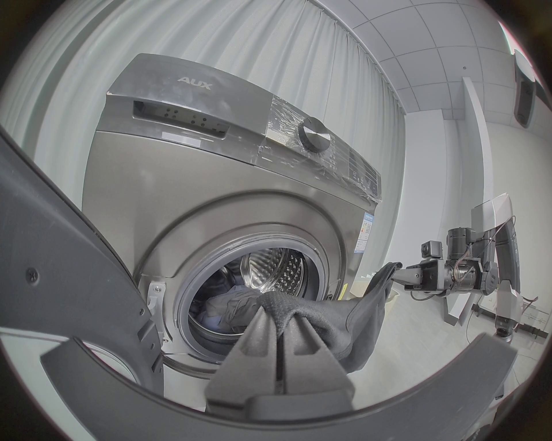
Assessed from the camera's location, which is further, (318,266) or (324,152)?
(318,266)

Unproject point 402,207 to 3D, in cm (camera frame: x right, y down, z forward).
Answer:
(197.9, -20.4, 186.9)

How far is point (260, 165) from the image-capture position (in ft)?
0.623

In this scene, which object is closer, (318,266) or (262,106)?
(262,106)

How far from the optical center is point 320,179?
245mm

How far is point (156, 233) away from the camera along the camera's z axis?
15.0 centimetres

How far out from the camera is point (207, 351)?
8.71 inches

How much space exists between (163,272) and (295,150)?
0.250 m

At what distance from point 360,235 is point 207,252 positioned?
0.359 meters

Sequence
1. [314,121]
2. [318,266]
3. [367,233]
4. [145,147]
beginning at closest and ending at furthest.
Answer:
[145,147] → [314,121] → [318,266] → [367,233]

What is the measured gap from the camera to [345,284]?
0.376 m

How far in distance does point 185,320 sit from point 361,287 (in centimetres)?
103.3

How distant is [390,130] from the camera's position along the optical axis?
1.470 meters

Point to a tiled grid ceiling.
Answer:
[436, 52]

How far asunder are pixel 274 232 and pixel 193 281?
0.138 meters

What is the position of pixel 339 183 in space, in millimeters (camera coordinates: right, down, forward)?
(124, -70, 270)

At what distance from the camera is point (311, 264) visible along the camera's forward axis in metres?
0.307

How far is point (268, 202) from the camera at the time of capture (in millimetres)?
218
